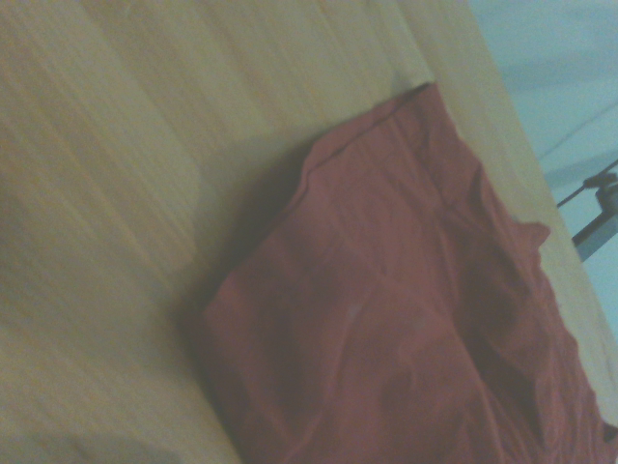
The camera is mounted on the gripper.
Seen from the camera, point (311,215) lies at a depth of 0.209 m.
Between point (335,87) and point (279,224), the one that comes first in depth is point (279,224).
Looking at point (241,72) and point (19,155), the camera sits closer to point (19,155).
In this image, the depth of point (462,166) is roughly 0.337 m.
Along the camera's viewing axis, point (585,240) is 0.718 m out.
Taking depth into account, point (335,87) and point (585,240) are 0.553 m apart.
